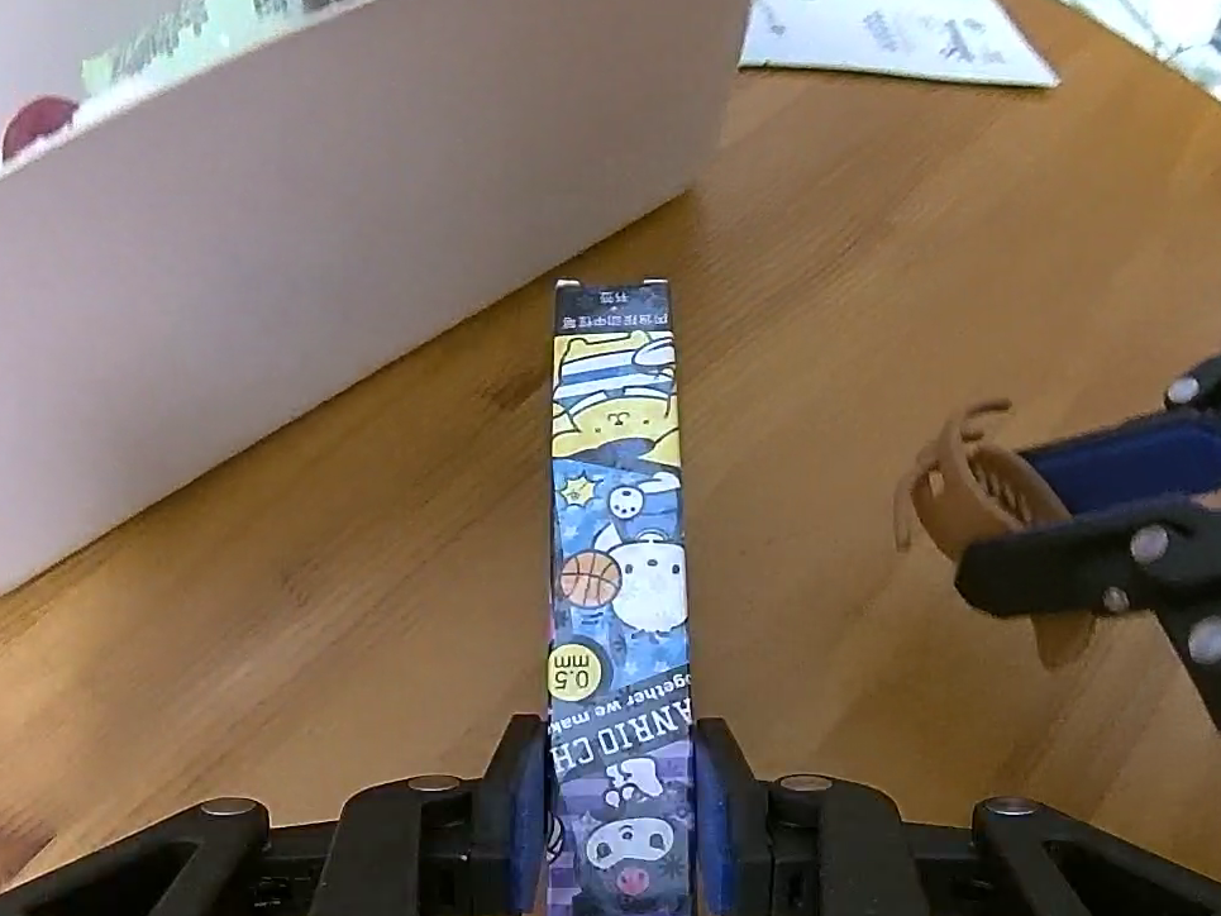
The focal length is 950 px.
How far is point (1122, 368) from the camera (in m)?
0.275
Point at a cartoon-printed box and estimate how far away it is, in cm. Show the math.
Pixel: (620, 701)
Endpoints: (551, 643), (688, 639)
Size in pixels = √((688 − 551)² + (643 − 639)²) = 137 px
Actual size ≈ 2.2 cm
Depth = focal length × actual size / size in pixels = 950 × 2.2 / 137 = 15.3 cm
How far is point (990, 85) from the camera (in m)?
0.349
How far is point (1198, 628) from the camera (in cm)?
12.1
